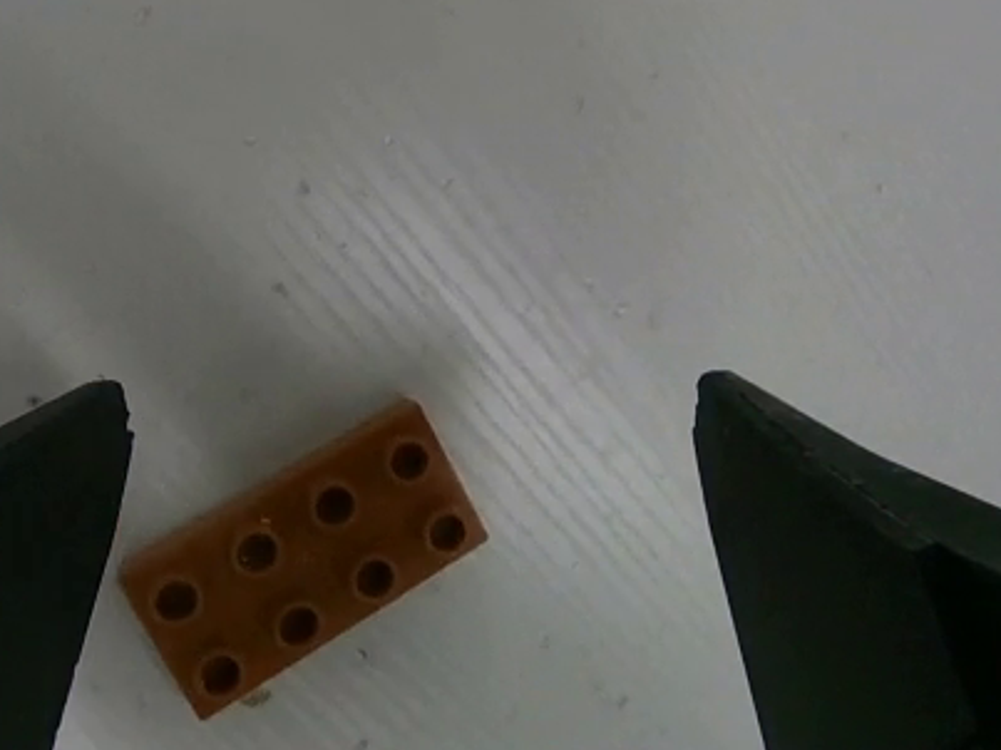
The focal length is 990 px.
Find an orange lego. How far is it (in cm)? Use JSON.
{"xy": [326, 542], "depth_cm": 18.2}
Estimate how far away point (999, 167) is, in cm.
23.8
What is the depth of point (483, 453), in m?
0.199
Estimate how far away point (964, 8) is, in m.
0.234
